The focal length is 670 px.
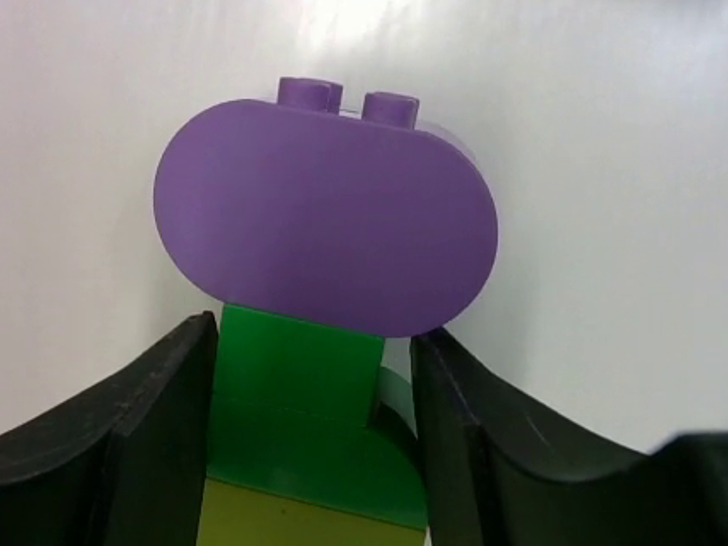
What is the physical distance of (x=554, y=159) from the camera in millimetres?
163

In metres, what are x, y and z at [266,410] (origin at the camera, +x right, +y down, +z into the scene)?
(-0.019, 0.026, 0.129)

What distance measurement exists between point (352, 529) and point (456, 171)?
0.235ft

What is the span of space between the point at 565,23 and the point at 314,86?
73mm

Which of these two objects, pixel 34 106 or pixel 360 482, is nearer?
pixel 360 482

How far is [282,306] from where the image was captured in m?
0.122

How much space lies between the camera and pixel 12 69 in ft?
0.520

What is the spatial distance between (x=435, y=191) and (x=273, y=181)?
0.092 feet

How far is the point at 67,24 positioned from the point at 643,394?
0.566 ft

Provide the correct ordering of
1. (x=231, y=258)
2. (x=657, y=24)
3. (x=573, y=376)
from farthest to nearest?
1. (x=573, y=376)
2. (x=657, y=24)
3. (x=231, y=258)

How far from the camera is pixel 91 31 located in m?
0.156

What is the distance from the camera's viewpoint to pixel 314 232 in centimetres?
11.7

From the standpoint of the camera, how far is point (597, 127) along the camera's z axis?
0.528 ft

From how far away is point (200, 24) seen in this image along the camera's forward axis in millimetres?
156

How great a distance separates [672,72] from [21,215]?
164 millimetres

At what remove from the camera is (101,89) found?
16.0 cm

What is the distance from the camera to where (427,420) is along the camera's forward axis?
0.402 ft

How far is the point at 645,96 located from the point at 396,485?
107mm

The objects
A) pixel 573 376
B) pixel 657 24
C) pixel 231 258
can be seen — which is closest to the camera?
pixel 231 258

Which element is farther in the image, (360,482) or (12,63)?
(12,63)

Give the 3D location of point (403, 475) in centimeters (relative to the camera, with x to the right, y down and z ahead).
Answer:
(0.7, 3.8, 12.8)

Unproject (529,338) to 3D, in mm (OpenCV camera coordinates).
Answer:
(43, 17, 174)

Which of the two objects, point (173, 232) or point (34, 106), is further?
point (34, 106)
